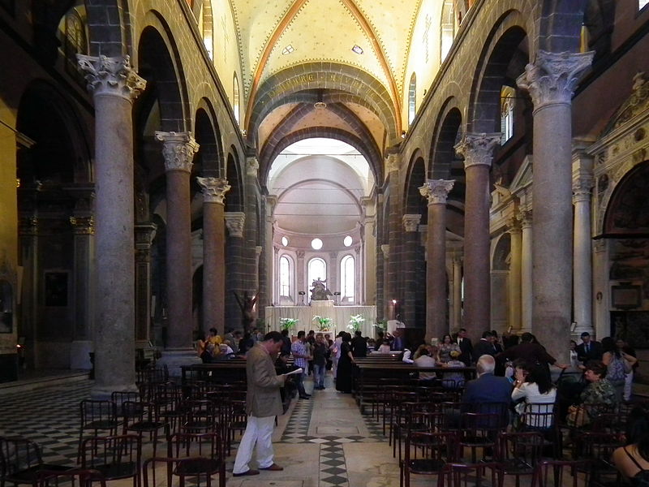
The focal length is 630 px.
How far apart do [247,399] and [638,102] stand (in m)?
9.81

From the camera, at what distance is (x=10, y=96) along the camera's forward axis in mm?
12141

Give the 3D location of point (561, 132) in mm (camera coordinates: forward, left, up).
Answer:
(9266, -3507, 1637)

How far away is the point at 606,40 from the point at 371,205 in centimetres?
2726

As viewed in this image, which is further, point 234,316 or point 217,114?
point 234,316

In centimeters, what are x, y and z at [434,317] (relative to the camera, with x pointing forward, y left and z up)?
(1798, -315, -213)

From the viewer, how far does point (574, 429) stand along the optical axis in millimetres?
6047

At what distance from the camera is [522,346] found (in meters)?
8.55

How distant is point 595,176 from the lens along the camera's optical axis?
13.8 metres

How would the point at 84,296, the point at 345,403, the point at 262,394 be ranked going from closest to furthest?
1. the point at 262,394
2. the point at 345,403
3. the point at 84,296

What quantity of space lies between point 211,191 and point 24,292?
565 cm

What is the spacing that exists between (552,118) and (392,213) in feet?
52.8

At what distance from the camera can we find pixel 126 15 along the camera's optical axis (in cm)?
984

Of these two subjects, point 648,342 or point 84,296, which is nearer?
point 648,342

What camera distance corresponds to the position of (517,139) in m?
19.0

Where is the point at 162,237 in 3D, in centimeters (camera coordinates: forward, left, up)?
(2734, 706, 27)

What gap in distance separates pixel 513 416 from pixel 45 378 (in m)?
10.4

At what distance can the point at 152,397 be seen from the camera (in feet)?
33.9

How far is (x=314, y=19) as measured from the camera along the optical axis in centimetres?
2352

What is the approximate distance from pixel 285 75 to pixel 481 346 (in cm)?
1743

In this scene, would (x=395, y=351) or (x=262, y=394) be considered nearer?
(x=262, y=394)

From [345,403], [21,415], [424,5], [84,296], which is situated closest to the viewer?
[21,415]

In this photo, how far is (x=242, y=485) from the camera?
20.1ft
